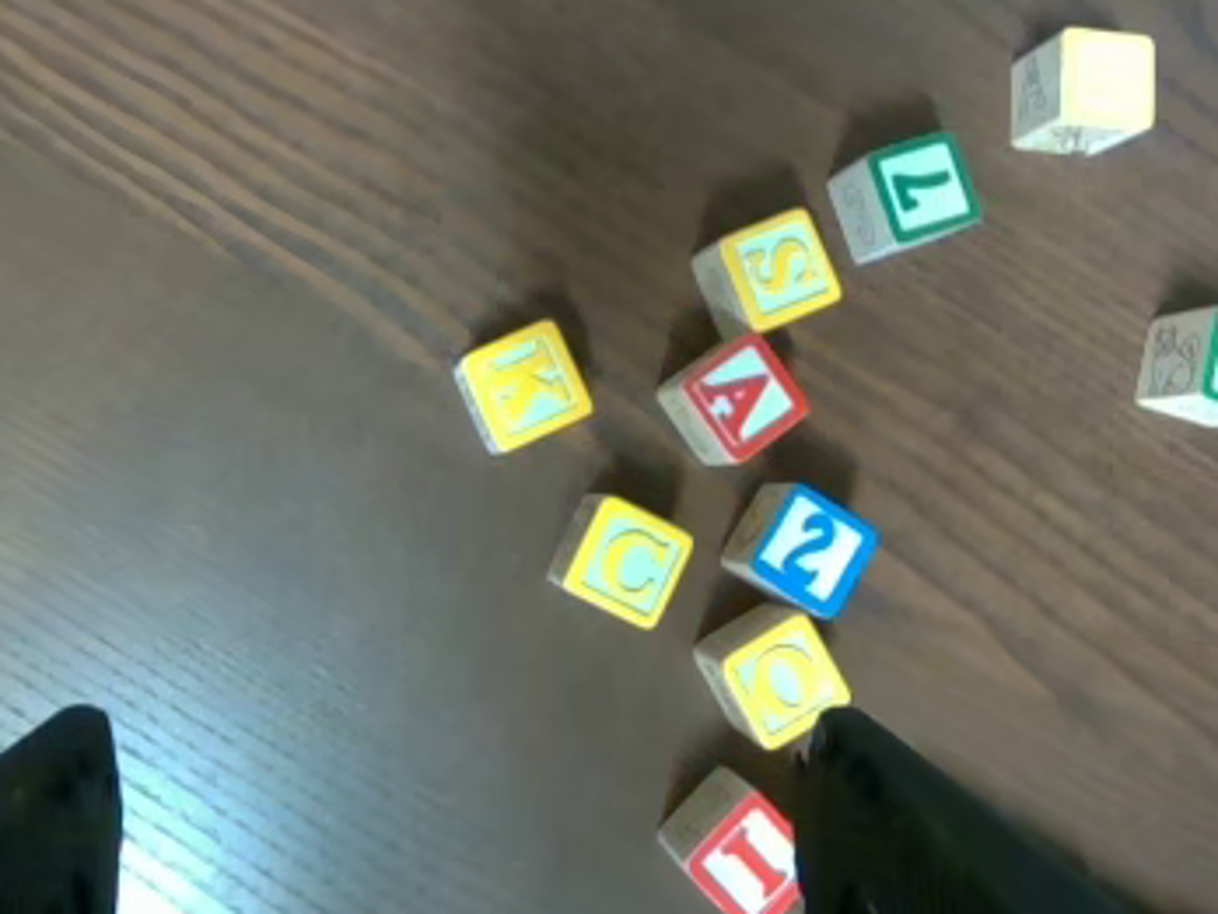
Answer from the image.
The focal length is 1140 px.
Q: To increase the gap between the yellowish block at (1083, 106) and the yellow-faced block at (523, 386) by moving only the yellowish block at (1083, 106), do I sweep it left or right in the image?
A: right
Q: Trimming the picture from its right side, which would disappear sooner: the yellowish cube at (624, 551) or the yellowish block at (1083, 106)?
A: the yellowish block
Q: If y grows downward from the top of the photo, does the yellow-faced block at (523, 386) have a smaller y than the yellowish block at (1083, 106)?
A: no
